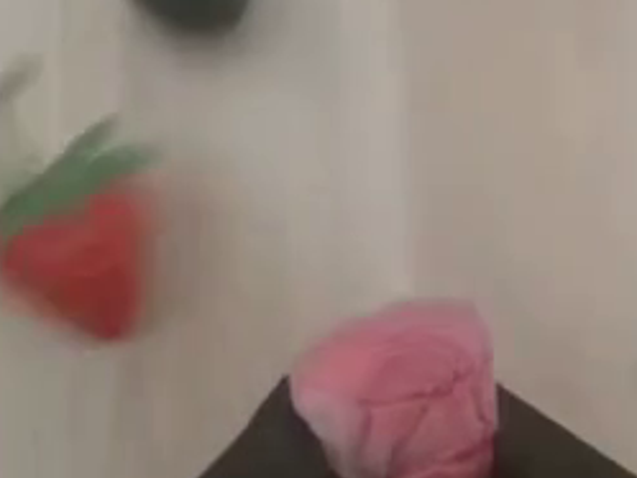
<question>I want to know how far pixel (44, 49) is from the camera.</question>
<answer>18.5 centimeters</answer>
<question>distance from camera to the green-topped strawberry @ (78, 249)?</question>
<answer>15.3 centimeters</answer>
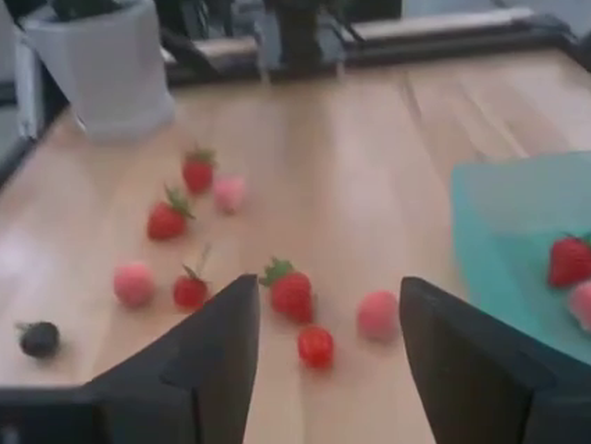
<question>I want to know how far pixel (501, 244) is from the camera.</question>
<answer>36.2 centimeters</answer>
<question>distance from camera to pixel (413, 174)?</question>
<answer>44.6 centimeters</answer>
